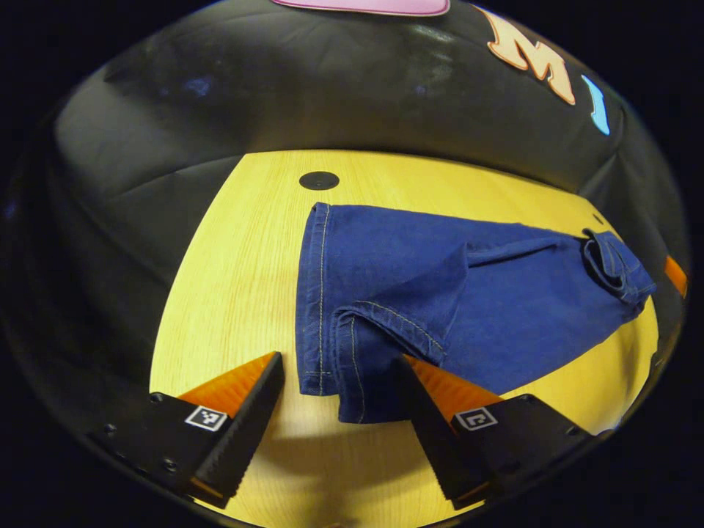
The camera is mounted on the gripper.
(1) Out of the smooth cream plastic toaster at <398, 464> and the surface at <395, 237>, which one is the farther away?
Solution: I can't find the smooth cream plastic toaster in this picture.
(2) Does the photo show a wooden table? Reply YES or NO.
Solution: YES
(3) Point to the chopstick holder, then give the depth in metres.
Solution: I can't tell, because I don't see any chopstick holder.
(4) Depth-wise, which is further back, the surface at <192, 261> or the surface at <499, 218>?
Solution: the surface at <499, 218>
